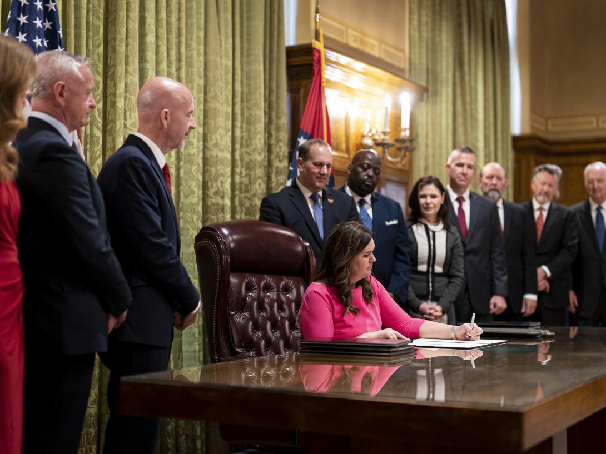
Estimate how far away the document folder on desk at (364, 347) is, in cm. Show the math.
Endpoints: (298, 346), (414, 347)
Real size ≈ 31.6 cm
Apparent size = sqrt((414 - 298)^2 + (347 - 346)^2) = 116 px
Focal length ≈ 750 px
Distance from the camera = focal length * real size / apparent size = 750 * 31.6 / 116 = 204.3 cm
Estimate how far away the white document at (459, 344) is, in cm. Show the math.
Endpoints: (411, 342), (505, 343)
Real size ≈ 30.4 cm
Apparent size = sqrt((505 - 411)^2 + (343 - 342)^2) = 94 px
Distance from the camera = focal length * real size / apparent size = 750 * 30.4 / 94 = 242.6 cm
